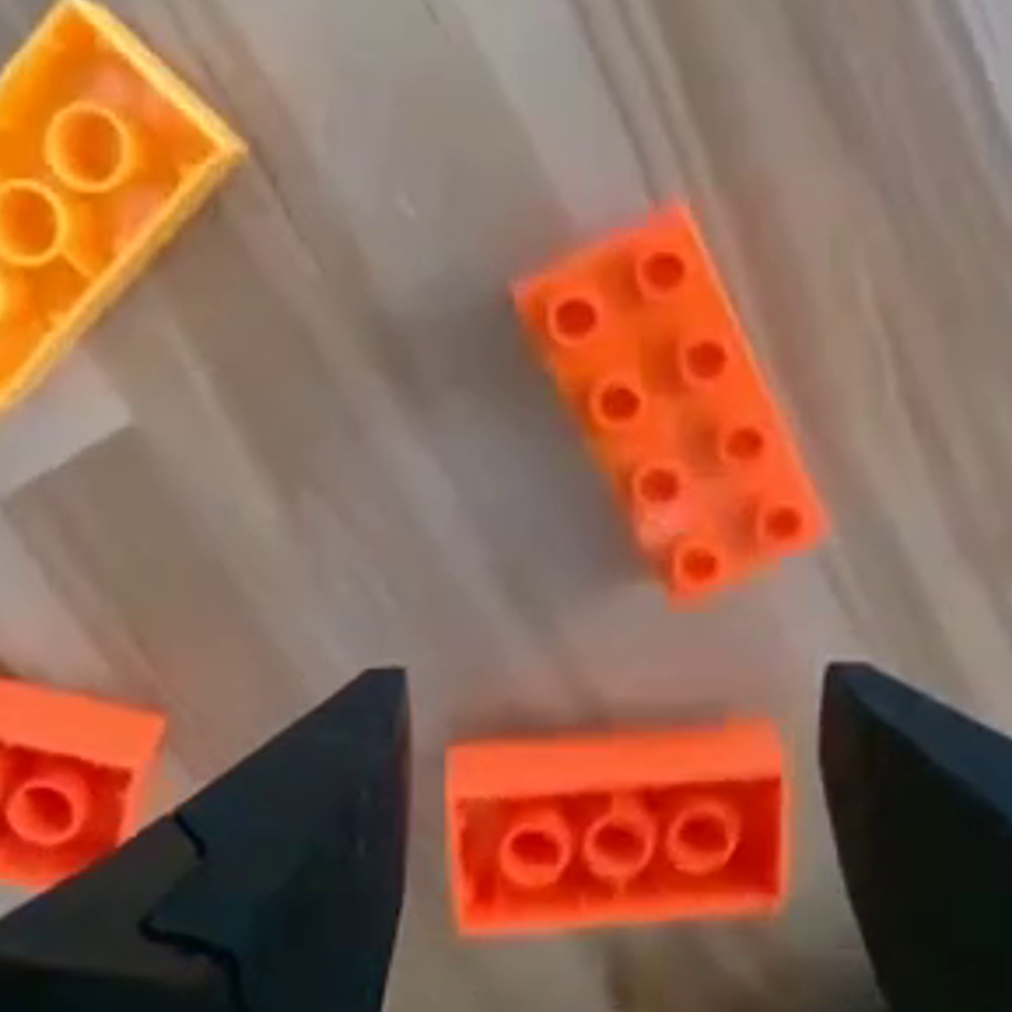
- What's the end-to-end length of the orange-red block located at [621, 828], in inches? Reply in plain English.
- Somewhere around 2.5 inches.
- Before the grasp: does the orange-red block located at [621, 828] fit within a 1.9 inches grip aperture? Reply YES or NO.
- YES
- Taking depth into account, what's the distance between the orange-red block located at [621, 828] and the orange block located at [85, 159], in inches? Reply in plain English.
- About 6.1 inches apart.
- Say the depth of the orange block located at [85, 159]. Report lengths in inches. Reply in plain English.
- 7.1 inches, roughly.
